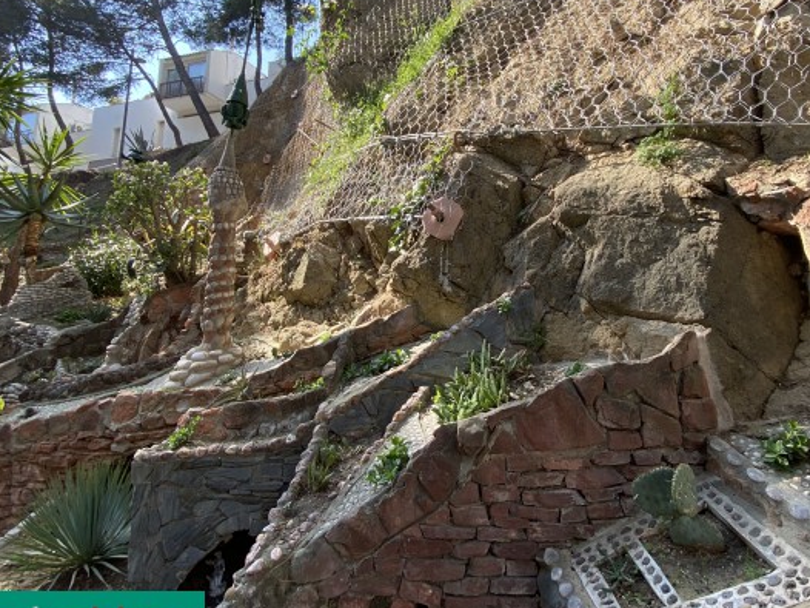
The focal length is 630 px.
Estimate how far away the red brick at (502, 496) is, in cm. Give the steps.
Edges: (483, 497), (519, 497)
Real size: about 16.1 cm
Size in pixels = 519 - 483 = 36 px
Depth = focal length * real size / size in pixels = 630 * 16.1 / 36 = 281.8 cm
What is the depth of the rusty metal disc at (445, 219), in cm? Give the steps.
Edges: (449, 198), (433, 238)
Real size: about 29.8 cm
Size in pixels = sqrt((449 - 433)^2 + (238 - 198)^2) = 43 px
Depth = focal length * real size / size in pixels = 630 * 29.8 / 43 = 436.6 cm
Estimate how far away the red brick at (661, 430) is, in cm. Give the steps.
Edges: (654, 408), (654, 449)
Real size: about 18.0 cm
Size in pixels = 449 - 408 = 41 px
Depth = focal length * real size / size in pixels = 630 * 18.0 / 41 = 276.6 cm
